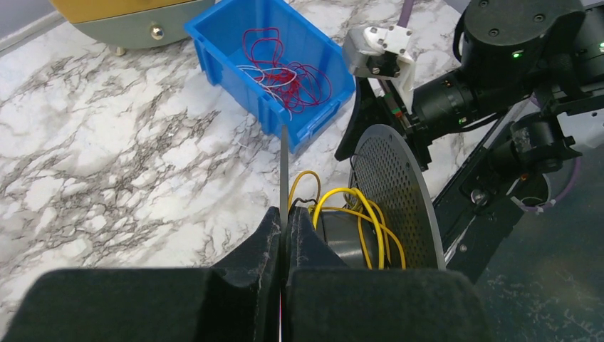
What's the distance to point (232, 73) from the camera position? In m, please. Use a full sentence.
The distance from the camera to point (232, 73) is 0.446 meters.
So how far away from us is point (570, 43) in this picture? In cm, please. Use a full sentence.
From the viewpoint of this photo, point (570, 43) is 23.0 centimeters away.
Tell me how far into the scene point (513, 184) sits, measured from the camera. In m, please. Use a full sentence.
The camera is separated from point (513, 184) by 0.563 meters.
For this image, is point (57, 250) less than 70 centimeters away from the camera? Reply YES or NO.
YES
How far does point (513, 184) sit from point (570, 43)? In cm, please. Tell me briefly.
Straight-line distance, point (570, 43) to point (513, 184): 39.8 centimeters.
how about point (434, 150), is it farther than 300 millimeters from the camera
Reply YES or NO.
YES
